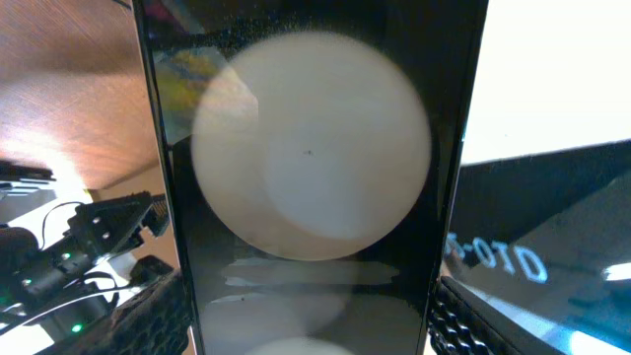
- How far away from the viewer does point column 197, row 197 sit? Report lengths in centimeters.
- Depth: 8.1 cm.
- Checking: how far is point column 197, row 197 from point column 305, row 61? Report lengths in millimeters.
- Somewhere around 42 mm.
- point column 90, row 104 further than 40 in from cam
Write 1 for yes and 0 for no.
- 0
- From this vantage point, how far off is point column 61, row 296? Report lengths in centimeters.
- Approximately 41.0 cm.
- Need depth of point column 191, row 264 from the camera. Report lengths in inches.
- Approximately 3.5 in.
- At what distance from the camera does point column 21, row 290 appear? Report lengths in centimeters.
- 39.3 cm.
